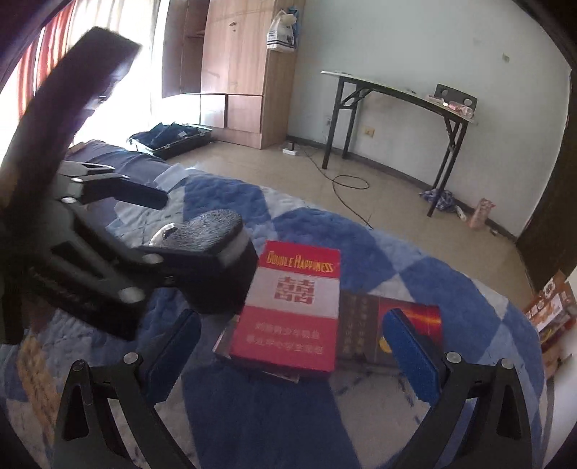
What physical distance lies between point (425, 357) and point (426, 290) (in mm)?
157

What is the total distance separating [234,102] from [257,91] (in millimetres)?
240

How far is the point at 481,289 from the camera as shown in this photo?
0.192 m

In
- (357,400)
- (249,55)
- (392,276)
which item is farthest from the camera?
(249,55)

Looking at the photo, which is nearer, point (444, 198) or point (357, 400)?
point (357, 400)

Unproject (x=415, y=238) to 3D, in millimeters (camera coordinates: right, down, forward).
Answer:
(678, -30, 1124)

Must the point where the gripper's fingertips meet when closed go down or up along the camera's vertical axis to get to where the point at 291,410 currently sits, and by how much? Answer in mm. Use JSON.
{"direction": "down", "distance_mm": 83}

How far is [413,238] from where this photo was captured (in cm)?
111.6

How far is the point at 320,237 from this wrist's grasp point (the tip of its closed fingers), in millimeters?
130

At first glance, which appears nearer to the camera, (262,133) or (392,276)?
(392,276)

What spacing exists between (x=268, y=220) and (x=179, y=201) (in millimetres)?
135

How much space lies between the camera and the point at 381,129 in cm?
153.1

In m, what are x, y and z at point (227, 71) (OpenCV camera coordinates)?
(-0.531, -1.381, 1.357)

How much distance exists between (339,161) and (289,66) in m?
0.937

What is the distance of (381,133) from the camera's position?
155.1cm

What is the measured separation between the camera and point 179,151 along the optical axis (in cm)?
151.1

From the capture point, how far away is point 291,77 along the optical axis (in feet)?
5.020

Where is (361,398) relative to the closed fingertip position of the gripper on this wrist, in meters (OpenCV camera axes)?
(0.049, 0.078, 0.003)

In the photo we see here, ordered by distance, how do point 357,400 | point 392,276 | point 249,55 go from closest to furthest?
point 357,400, point 392,276, point 249,55

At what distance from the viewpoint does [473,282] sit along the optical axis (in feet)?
0.652

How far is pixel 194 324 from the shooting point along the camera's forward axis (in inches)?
3.77

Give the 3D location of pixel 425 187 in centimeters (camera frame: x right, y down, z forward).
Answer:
(107.0, -45.7, 156.7)

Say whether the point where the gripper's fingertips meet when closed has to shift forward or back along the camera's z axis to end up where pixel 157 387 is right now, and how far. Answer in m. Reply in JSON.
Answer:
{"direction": "back", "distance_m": 0.073}

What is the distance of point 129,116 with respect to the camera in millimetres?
1394

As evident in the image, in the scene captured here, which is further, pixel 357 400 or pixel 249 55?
pixel 249 55

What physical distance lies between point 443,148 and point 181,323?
6.222 ft

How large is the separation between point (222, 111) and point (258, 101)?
367 mm
